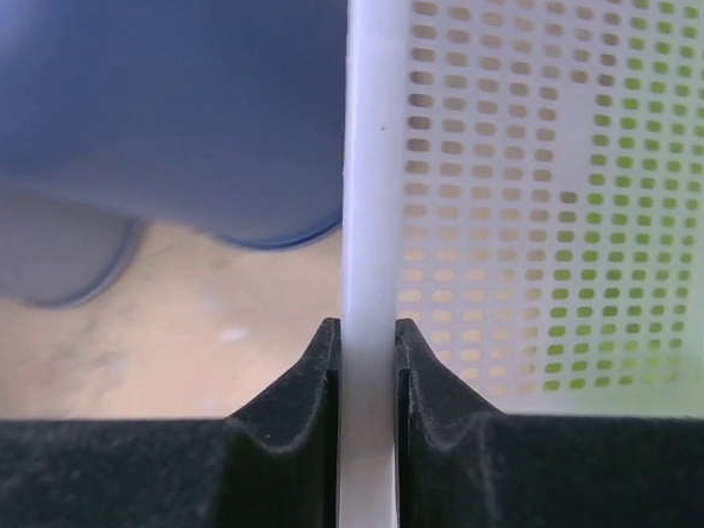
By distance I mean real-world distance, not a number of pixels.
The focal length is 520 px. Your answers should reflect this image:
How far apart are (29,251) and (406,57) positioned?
401 mm

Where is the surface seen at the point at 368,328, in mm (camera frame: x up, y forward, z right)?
(-15, 123, 4)

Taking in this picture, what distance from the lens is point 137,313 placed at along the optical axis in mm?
486

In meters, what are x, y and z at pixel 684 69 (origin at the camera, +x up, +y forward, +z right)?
(0.093, 0.236, 0.158)

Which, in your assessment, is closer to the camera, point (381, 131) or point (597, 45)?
point (381, 131)

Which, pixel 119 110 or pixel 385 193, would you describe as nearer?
pixel 385 193

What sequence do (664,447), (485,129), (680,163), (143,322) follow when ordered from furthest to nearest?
(143,322)
(680,163)
(485,129)
(664,447)

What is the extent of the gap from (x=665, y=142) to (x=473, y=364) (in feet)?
0.466

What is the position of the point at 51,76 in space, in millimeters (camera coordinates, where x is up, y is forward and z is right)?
(68, 191, -109)

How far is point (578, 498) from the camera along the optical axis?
31 mm

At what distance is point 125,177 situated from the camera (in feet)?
0.853

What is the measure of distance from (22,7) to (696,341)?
0.318m

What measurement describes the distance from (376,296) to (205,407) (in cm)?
37.5

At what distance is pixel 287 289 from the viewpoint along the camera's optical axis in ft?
1.396

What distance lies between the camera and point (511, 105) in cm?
21.4

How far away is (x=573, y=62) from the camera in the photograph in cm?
22.0

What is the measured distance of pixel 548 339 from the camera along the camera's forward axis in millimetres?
233

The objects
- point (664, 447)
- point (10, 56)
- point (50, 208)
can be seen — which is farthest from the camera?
point (50, 208)

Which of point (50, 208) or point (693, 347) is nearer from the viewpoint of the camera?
point (693, 347)

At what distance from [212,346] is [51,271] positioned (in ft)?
0.500

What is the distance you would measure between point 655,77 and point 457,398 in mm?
222

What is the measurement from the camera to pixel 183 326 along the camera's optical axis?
0.465 metres

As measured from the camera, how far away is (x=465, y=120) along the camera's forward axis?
0.208 metres
